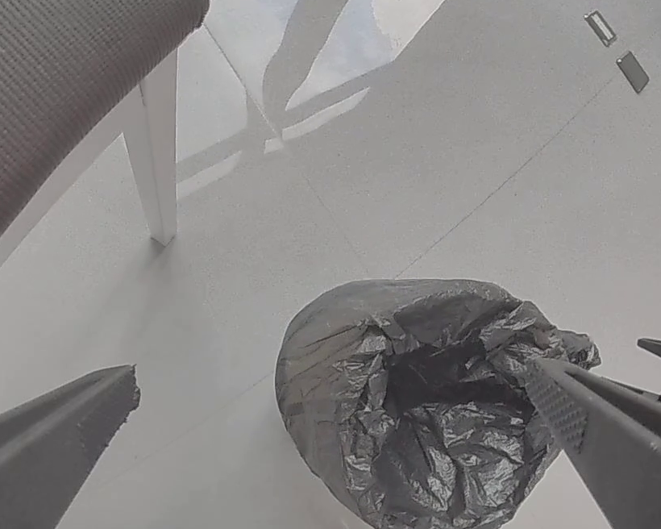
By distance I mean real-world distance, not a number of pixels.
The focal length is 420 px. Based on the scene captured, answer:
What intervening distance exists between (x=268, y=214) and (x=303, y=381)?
0.947 feet

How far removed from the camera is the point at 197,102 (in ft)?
1.818

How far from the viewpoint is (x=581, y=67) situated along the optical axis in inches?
35.81

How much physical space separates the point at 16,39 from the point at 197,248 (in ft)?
1.492

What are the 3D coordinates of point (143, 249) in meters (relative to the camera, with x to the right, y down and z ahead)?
(-0.236, -0.012, 0.503)

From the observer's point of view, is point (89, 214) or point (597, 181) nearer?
point (89, 214)

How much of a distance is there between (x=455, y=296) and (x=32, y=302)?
0.474 meters

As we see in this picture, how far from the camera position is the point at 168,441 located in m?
0.482

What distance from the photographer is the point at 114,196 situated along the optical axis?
0.497 metres

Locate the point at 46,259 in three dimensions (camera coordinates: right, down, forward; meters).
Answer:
(-0.349, 0.008, 0.457)

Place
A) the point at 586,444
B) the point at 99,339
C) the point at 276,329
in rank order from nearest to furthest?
1. the point at 586,444
2. the point at 99,339
3. the point at 276,329

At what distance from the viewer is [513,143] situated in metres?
0.757

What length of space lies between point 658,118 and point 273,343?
128.5cm

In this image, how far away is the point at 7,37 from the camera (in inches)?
3.27

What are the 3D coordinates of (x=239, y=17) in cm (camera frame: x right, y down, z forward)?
(-15.1, -40.1, 59.6)

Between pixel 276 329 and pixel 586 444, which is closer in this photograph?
pixel 586 444

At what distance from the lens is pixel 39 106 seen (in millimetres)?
91

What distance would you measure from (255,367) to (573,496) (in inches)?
24.85

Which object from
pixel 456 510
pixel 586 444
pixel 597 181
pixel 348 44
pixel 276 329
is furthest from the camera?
pixel 597 181

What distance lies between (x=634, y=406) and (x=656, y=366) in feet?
3.376

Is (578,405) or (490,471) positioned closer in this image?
(578,405)

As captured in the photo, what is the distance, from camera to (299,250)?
57.7 centimetres

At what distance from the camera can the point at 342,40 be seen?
2.161ft
